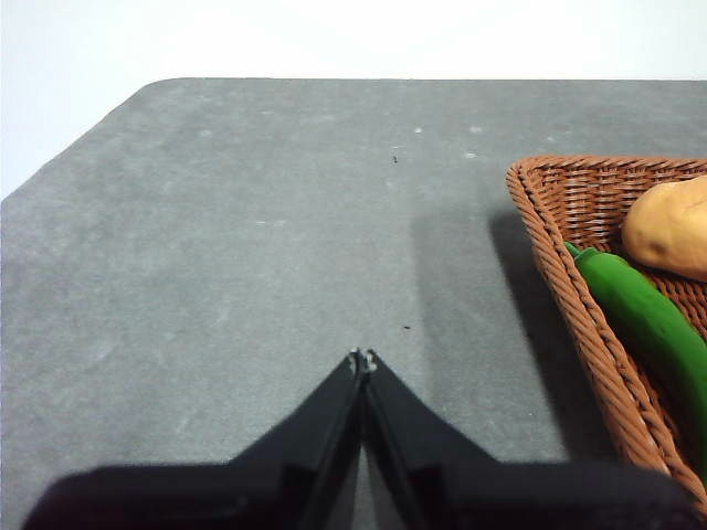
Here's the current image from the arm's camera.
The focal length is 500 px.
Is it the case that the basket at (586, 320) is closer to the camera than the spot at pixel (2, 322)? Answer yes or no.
Yes

